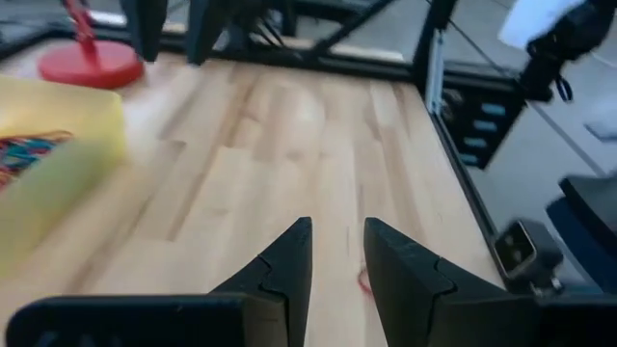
gripper-frame offset to the shallow translucent yellow plastic bin @ column 43, row 106: Left 34.0cm, up 0.7cm, forward 28.8cm
